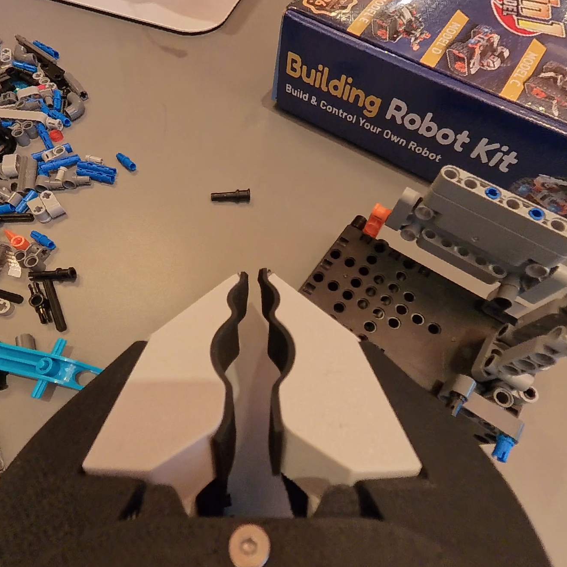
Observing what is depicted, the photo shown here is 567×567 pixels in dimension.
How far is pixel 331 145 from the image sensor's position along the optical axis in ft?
0.806

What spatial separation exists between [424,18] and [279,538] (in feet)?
0.832

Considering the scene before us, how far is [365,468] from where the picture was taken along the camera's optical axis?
0.063 m

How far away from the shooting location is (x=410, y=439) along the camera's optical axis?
70 mm

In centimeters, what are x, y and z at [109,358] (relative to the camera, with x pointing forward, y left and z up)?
(16.5, 8.9, -3.8)

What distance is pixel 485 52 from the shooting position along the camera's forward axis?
0.657 feet

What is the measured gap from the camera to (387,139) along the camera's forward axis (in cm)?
22.7

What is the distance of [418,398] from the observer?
80mm

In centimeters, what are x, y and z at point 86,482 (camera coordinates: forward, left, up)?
(5.6, 3.5, -3.5)

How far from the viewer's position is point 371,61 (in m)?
0.198

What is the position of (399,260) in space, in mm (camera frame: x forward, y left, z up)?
(179, -56, 10)

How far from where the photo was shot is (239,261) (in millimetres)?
198

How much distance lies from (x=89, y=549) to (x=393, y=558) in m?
0.043

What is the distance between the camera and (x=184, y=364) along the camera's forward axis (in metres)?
0.083
